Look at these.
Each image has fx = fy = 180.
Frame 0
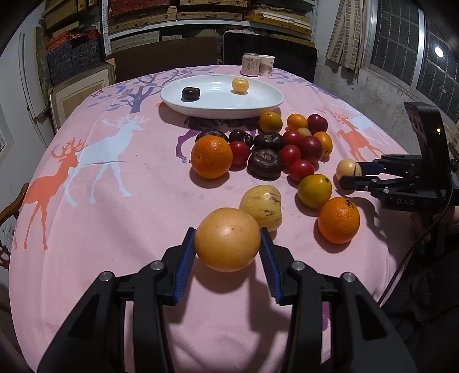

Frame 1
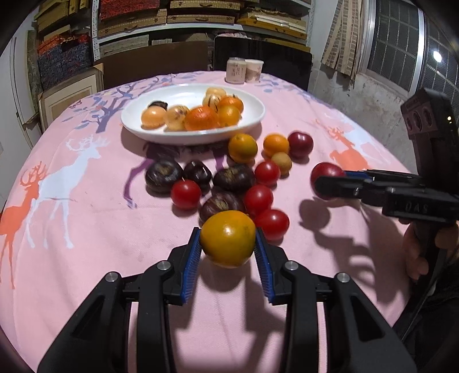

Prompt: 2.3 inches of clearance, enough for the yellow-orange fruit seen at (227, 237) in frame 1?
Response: Yes

